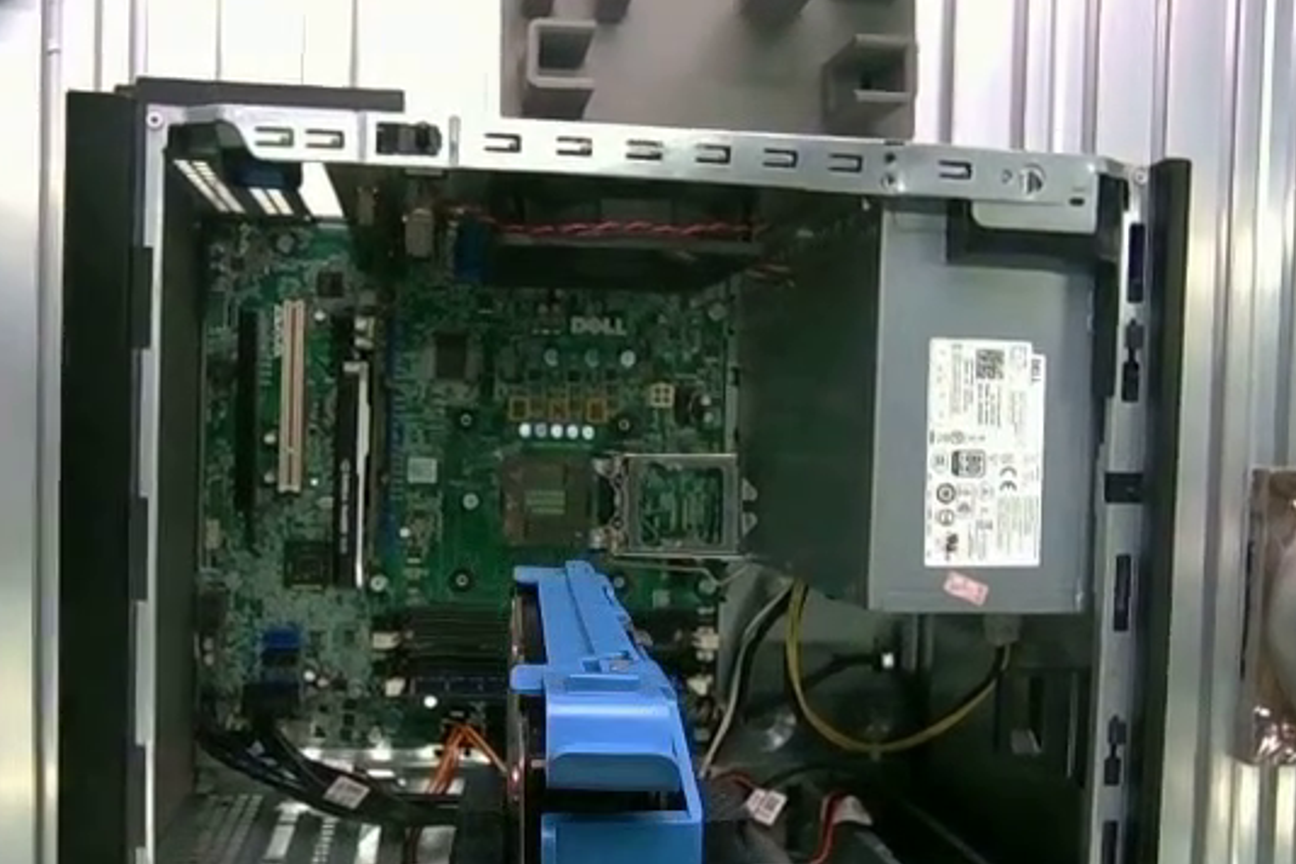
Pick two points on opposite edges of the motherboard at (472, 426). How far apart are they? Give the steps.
Physical span ~ 22.1 cm
Endpoints: (466, 717), (477, 229)
Span in the image = sqrt((477 - 466)**2 + (717 - 229)**2) = 488 px
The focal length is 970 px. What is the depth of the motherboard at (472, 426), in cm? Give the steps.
Distance = focal length * physical span / span in the image = 970 * 22.1 / 488 = 43.9 cm
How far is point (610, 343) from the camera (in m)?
0.457
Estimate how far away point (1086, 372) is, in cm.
33.1
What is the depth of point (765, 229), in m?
0.336
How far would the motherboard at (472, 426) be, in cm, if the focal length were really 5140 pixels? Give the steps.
Distance = focal length * physical span / span in the image = 5140 * 22.1 / 488 = 232.8 cm
